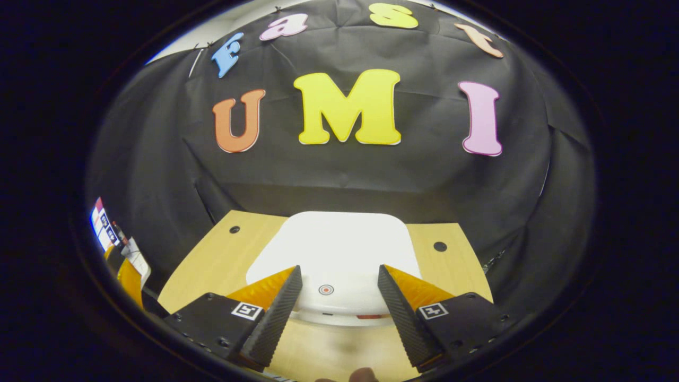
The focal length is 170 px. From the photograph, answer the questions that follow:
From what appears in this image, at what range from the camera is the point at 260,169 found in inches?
25.01

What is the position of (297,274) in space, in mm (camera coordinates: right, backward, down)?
(-40, -139, 80)

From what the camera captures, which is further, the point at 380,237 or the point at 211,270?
the point at 211,270

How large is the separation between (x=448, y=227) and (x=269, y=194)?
795 mm

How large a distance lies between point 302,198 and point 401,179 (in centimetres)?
38.3

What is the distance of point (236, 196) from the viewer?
73.7 centimetres

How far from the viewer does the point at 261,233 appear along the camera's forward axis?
63.3 cm

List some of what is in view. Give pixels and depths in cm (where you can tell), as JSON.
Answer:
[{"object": "desktop garbage bin", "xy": [339, 317]}, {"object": "wooden desktop", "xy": [212, 265], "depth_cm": 44.2}]

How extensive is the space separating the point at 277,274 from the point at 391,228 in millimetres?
177

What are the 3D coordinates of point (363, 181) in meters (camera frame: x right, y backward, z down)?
(0.078, -0.584, -0.066)

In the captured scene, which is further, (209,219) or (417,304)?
(209,219)

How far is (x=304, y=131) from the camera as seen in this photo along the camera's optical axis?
54.0cm

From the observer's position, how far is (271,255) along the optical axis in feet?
0.634

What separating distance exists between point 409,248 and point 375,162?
0.400 meters

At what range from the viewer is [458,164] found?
46.2cm

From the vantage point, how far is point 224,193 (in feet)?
2.473

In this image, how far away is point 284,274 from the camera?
0.427 feet

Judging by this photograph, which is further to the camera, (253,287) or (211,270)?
(211,270)
